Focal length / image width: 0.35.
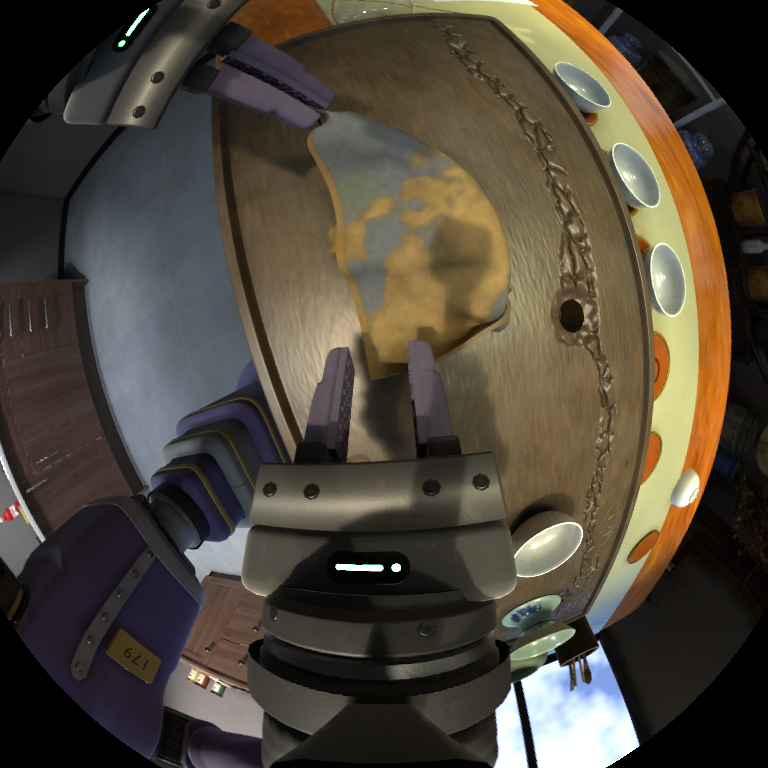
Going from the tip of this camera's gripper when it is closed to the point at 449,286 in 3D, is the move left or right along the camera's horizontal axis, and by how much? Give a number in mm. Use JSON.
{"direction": "right", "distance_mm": 36}

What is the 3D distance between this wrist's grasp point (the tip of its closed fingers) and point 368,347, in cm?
2.7

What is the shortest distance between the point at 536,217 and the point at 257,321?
19.2cm

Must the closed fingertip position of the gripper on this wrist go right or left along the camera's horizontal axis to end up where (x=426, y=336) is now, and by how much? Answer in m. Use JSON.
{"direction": "right", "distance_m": 0.027}

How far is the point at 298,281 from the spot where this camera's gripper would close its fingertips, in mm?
73

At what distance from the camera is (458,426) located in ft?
0.545

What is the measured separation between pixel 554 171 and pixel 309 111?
0.526 ft

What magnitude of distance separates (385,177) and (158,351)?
1.404m

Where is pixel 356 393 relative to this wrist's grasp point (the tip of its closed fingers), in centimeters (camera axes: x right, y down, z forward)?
(-1.5, 1.9, 3.5)

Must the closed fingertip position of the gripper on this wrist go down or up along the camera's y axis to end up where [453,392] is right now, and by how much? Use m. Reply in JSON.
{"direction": "down", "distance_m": 0.019}

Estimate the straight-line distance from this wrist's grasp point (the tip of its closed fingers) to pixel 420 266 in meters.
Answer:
0.049

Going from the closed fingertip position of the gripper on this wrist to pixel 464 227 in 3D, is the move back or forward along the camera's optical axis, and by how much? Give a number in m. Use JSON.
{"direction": "back", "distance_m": 0.024}

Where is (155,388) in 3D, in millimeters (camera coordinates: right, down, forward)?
(-1176, 23, 1023)

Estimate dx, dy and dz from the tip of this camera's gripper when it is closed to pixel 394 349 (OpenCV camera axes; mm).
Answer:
(8, -7, 24)

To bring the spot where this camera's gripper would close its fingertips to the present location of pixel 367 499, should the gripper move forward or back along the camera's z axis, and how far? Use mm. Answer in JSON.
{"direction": "back", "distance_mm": 67}

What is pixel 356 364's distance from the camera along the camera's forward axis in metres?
0.160

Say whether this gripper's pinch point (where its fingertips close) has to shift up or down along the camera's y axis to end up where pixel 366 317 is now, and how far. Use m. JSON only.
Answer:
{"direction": "up", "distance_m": 0.025}

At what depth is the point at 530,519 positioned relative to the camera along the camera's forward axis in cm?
16.8

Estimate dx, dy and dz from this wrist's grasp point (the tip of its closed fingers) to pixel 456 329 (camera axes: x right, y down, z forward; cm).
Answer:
(4.4, -1.8, 2.0)

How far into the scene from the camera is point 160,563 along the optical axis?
191 mm
